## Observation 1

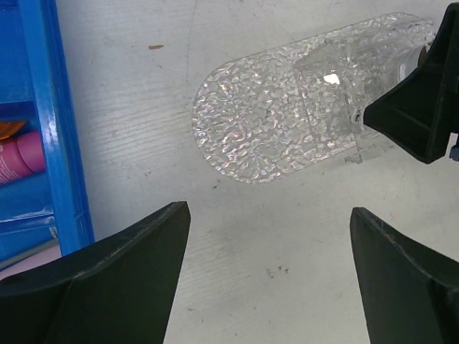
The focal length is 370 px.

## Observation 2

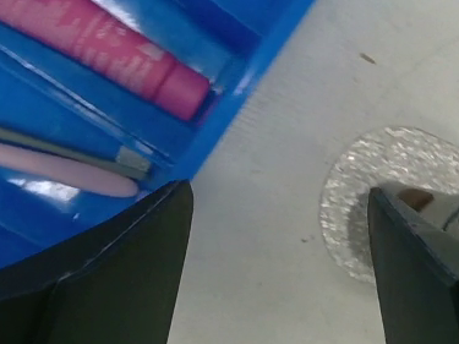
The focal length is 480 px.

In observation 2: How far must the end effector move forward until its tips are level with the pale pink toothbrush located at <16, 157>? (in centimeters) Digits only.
7.1

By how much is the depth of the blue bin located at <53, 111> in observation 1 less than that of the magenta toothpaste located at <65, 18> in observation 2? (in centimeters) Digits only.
3.5

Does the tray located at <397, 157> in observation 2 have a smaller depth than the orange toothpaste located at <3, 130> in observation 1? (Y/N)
N

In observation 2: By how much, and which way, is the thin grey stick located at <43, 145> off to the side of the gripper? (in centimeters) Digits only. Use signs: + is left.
+13.4

